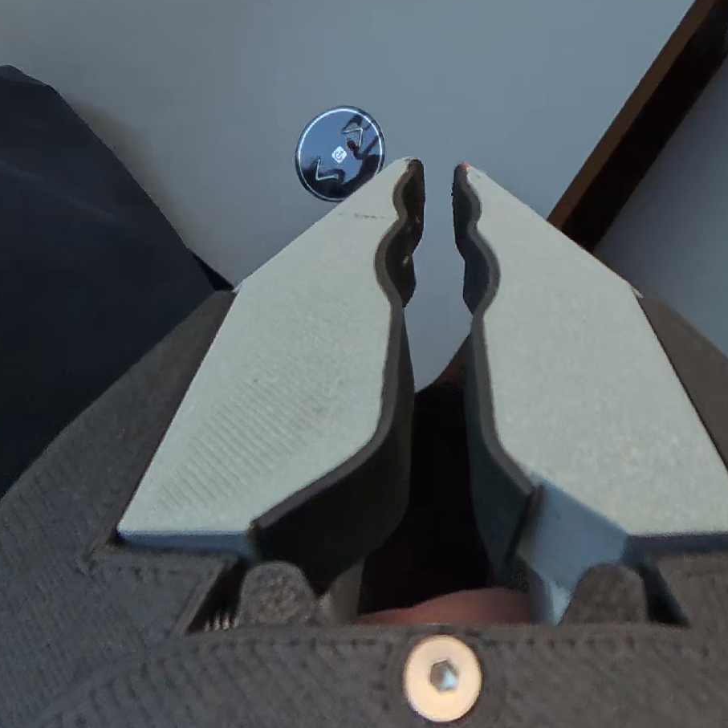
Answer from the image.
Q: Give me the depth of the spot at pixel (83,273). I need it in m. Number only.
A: 0.235
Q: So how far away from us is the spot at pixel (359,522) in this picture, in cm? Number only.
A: 7.7
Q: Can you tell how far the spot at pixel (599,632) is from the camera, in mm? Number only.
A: 56
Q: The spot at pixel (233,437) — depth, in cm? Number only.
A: 7.9
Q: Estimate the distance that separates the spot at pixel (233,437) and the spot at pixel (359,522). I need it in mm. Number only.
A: 17
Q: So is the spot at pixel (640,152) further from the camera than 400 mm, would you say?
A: No.
